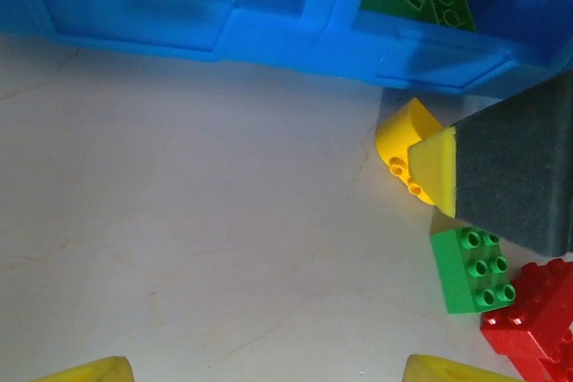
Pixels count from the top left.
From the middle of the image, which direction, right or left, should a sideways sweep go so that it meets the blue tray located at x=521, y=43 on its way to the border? Right.
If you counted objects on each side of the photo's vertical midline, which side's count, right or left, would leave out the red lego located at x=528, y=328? Left.
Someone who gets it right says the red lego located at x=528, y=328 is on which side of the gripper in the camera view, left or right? Right.
